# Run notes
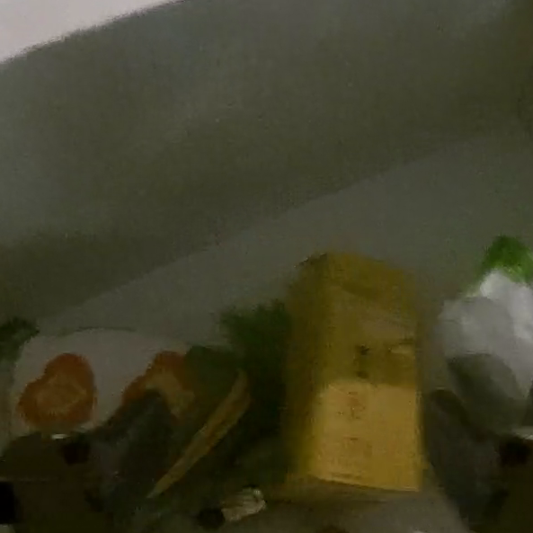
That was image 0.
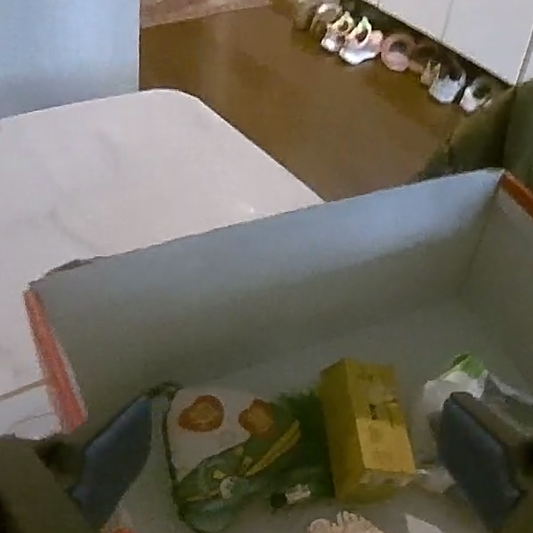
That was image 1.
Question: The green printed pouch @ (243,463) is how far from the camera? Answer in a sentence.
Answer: In camera coordinates, the green printed pouch @ (243,463) has a depth of 297 millimeters.

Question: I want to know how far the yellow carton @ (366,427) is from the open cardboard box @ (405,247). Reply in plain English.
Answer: Straight-line distance, the yellow carton @ (366,427) to the open cardboard box @ (405,247): 114 millimeters.

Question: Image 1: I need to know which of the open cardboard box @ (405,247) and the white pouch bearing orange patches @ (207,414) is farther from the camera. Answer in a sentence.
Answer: Of the open cardboard box @ (405,247) and the white pouch bearing orange patches @ (207,414), the more distant from the viewpoint is the open cardboard box.

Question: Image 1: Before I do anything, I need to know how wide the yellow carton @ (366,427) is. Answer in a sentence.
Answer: The estimated width of the yellow carton @ (366,427) is 41 millimeters.

